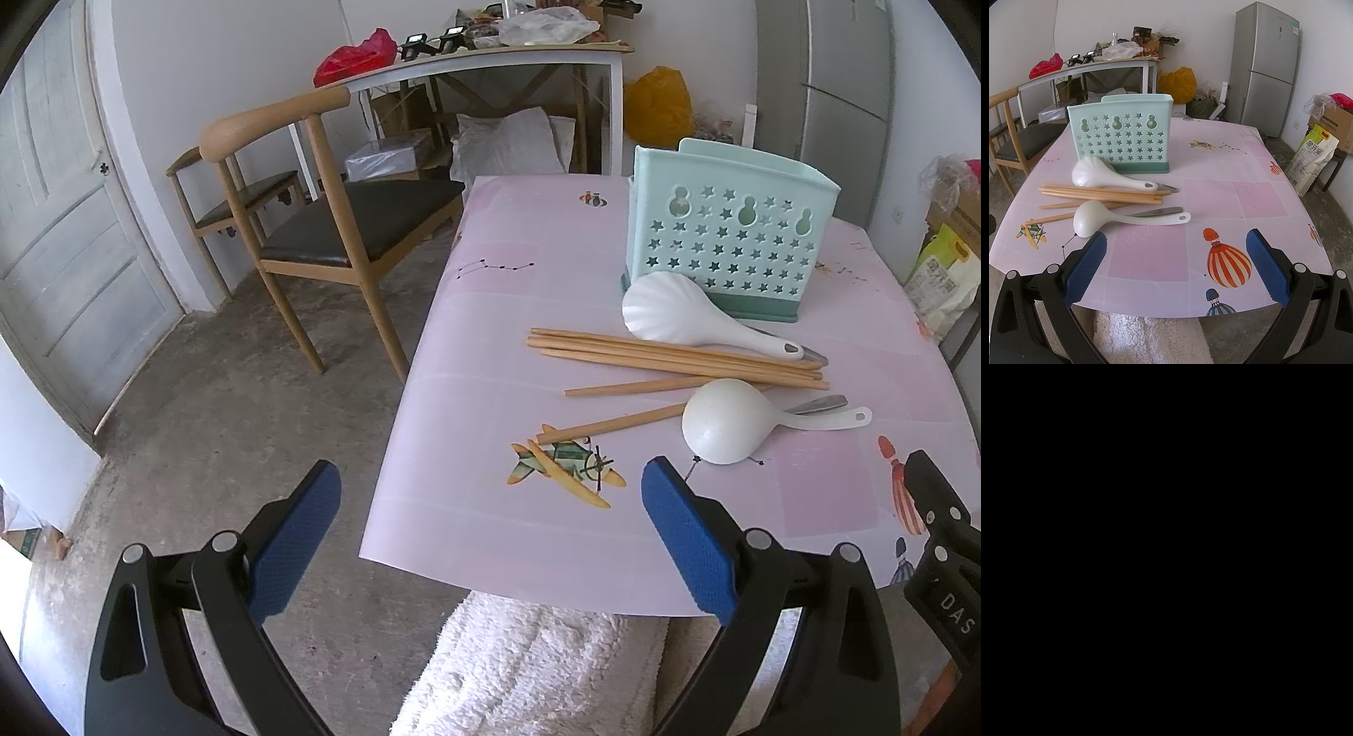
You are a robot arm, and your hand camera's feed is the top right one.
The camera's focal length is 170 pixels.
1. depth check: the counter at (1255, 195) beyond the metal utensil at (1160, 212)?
Yes
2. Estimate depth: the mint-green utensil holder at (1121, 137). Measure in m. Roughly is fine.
The depth is 0.28 m.
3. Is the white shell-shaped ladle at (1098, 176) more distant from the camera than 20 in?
No
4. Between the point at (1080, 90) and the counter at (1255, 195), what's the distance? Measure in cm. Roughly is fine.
It comes to 223 cm.
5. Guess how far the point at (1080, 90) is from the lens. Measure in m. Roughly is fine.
Somewhere near 1.70 m.
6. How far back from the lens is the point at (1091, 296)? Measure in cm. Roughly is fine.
The point at (1091, 296) sits about 15 cm away.
